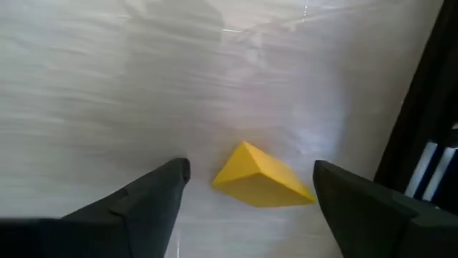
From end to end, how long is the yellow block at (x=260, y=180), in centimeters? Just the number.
4.0
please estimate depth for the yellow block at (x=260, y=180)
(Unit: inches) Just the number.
3.8
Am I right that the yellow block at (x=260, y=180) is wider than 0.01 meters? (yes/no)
Yes
